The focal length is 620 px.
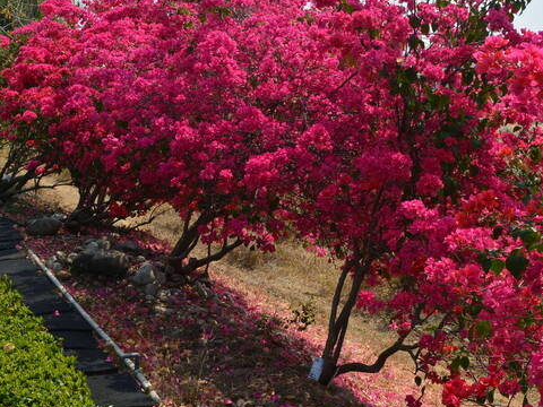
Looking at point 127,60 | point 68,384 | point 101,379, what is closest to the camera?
point 68,384

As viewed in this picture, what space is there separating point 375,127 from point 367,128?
96 millimetres

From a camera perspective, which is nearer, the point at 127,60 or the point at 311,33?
the point at 311,33

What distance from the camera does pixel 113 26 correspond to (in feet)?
30.7

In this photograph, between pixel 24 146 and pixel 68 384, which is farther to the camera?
pixel 24 146

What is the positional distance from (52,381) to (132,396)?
2.45 feet

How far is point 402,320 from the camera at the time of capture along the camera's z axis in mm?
5893

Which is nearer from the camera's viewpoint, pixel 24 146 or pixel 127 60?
pixel 127 60

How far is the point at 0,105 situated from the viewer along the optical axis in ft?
38.0

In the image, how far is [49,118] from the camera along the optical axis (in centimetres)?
994

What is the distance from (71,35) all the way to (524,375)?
9.03m

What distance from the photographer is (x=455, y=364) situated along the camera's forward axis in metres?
4.37

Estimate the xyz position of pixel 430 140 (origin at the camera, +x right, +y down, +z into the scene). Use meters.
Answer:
(1.45, -0.57, 5.57)

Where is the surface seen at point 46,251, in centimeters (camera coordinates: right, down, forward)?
(-300, 64, 885)

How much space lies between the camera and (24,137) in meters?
10.9

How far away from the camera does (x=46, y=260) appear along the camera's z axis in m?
8.37

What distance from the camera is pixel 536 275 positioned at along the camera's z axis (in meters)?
3.50

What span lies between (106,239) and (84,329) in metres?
3.00

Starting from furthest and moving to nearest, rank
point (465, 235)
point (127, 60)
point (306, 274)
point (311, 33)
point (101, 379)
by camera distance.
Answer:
point (306, 274) > point (127, 60) > point (311, 33) > point (101, 379) > point (465, 235)

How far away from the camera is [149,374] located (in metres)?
5.89

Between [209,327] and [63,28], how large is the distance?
19.3ft

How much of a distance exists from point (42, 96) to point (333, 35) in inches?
214

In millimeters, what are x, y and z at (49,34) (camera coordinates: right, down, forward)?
(-3608, -2776, 10655)
